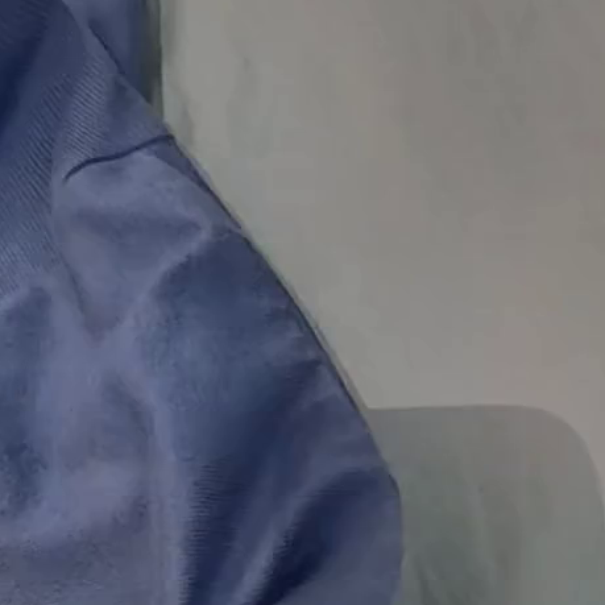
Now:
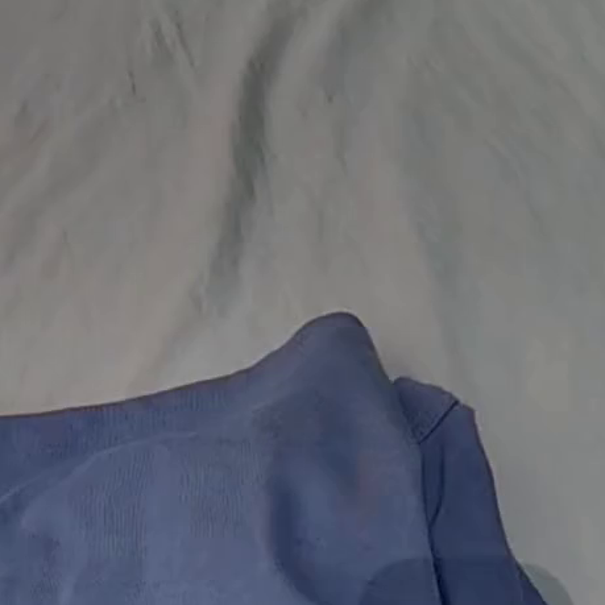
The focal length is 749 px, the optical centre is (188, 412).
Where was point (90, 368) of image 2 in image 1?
out of view
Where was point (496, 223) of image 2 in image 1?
out of view
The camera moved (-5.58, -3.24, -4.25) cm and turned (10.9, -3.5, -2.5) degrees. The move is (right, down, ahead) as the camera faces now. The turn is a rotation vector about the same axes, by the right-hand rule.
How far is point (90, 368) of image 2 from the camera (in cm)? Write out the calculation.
Same point in image 1: out of view, so can't triangulate
Estimated depth: about 27.4 cm
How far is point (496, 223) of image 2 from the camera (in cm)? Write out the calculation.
Same point in image 1: out of view, so can't triangulate
Estimated depth: about 25.4 cm
